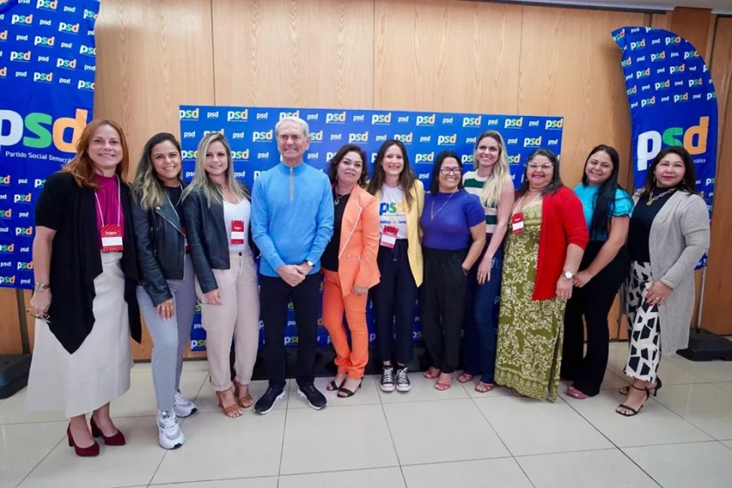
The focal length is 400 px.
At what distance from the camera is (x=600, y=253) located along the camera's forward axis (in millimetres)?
2570

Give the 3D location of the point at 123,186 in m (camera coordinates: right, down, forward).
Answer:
(-1.26, -0.30, 2.10)

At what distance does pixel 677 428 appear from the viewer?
8.00ft

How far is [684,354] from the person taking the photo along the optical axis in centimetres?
354

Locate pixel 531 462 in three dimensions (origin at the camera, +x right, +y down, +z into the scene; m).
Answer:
(0.86, 1.13, 2.10)

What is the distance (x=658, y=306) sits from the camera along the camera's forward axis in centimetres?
251

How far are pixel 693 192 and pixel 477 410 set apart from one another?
189 cm

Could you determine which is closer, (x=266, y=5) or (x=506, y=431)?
(x=506, y=431)

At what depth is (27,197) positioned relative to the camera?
282 cm

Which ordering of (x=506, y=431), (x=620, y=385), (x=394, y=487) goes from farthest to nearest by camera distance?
(x=620, y=385), (x=506, y=431), (x=394, y=487)

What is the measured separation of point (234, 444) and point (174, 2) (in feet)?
10.1

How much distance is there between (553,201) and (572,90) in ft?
5.02

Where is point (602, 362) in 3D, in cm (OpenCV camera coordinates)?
(162, 81, 277)

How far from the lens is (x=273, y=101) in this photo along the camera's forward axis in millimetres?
3168

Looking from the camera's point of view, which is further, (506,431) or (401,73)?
(401,73)

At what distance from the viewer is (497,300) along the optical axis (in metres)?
3.15

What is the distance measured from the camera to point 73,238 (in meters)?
1.93

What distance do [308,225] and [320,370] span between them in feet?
4.23

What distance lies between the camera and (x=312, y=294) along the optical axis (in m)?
2.56

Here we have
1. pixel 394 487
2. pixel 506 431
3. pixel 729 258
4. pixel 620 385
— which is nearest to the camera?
pixel 394 487

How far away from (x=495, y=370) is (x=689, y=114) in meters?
2.65

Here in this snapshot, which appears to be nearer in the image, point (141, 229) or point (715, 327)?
point (141, 229)

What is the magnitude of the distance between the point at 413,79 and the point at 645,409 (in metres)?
2.89
